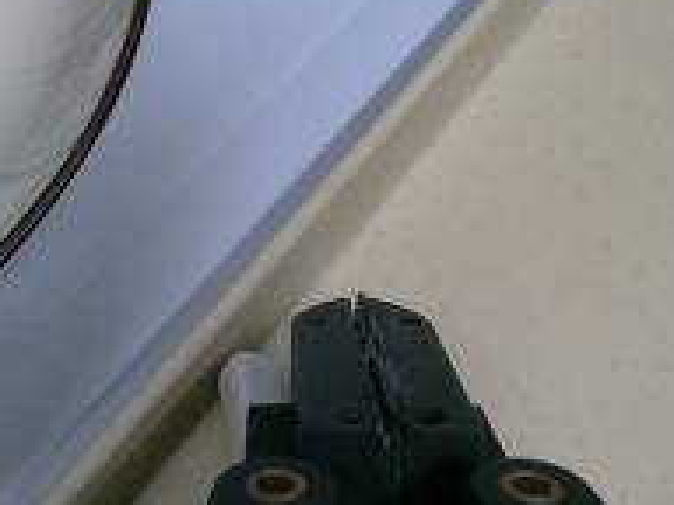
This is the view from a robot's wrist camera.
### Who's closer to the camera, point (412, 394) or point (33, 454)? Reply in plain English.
Closer: point (412, 394)

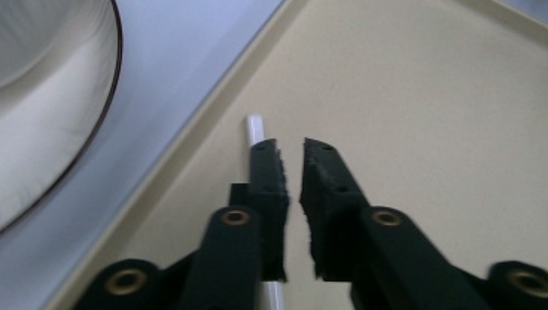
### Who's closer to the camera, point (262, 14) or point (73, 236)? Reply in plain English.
Closer: point (73, 236)

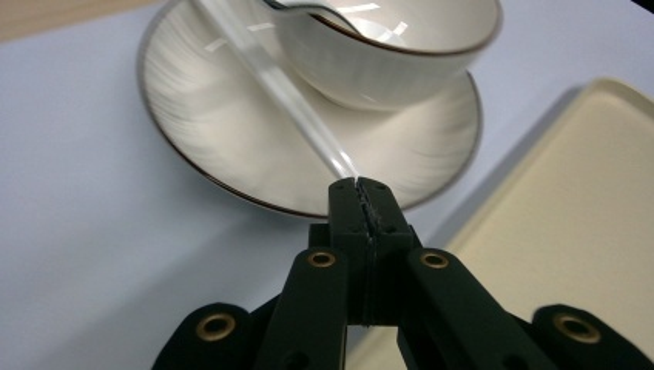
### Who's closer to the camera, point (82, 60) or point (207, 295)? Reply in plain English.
Closer: point (207, 295)

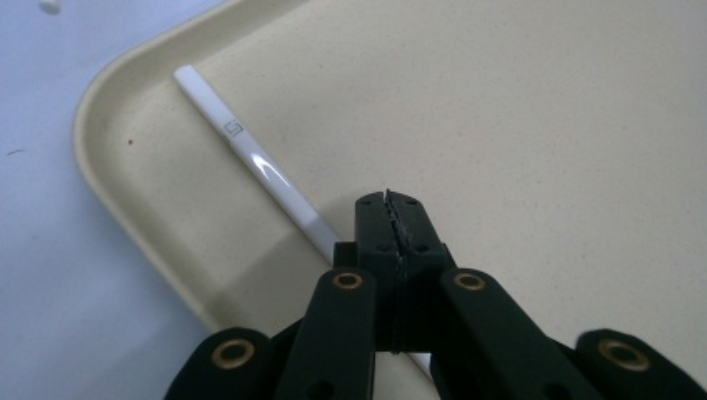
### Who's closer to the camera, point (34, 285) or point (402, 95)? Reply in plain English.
Closer: point (34, 285)

